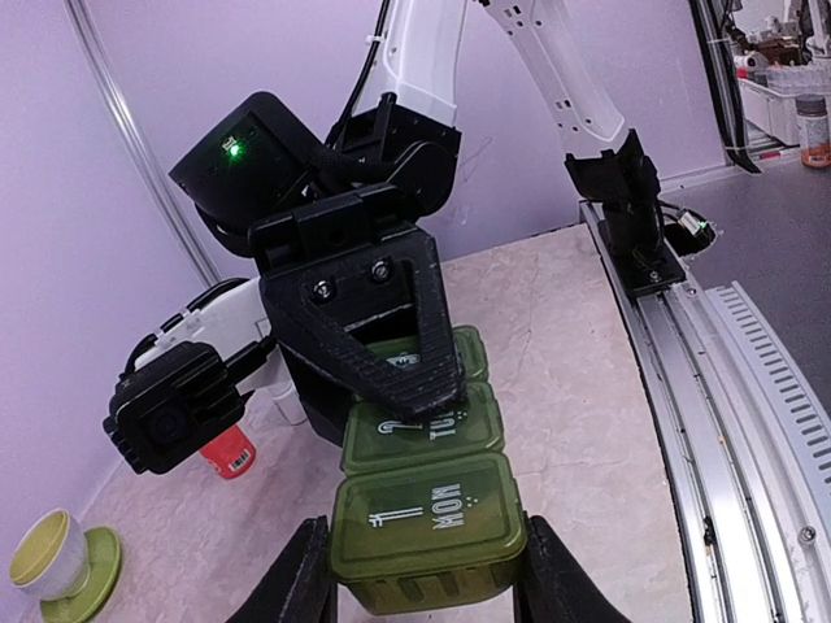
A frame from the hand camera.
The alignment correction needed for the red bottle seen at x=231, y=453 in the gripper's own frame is 19.8 cm left and 24.6 cm down.
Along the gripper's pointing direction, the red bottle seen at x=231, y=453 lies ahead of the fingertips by 27.5 cm.
